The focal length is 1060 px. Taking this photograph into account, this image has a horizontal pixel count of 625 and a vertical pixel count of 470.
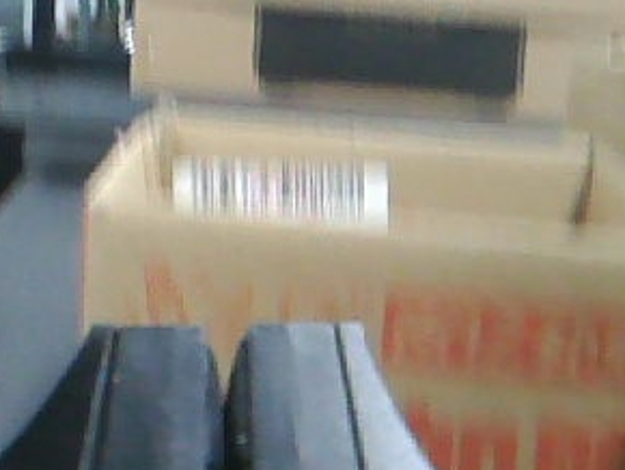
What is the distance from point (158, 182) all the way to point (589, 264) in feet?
0.62

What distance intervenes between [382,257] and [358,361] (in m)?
0.24

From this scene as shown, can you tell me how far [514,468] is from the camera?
348 mm

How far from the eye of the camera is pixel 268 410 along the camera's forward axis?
3.41 inches

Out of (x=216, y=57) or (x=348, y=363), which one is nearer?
(x=348, y=363)

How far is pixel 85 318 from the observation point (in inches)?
13.32

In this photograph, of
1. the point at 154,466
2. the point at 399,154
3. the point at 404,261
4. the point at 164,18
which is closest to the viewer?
the point at 154,466

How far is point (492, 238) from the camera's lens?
33.4cm

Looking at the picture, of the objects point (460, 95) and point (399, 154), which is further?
point (460, 95)

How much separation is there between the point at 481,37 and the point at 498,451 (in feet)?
2.02

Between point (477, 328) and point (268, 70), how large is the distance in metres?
0.59

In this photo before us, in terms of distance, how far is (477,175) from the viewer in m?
0.47

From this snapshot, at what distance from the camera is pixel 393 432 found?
3.47 inches

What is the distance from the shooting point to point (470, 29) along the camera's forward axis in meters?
0.91

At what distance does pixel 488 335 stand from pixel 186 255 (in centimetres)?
9.5

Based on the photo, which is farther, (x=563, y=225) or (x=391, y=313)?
(x=563, y=225)

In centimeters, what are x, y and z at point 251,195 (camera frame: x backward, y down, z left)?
(-46.8, -1.7, 2.7)

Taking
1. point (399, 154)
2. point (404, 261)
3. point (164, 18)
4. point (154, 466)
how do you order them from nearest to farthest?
point (154, 466)
point (404, 261)
point (399, 154)
point (164, 18)

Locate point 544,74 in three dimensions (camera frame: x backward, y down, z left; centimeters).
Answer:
(-92.8, -13.9, -19.8)

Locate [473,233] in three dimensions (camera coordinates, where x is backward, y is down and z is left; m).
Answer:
(-0.334, -0.001, -0.049)

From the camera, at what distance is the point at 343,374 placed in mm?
94

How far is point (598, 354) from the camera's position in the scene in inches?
13.40
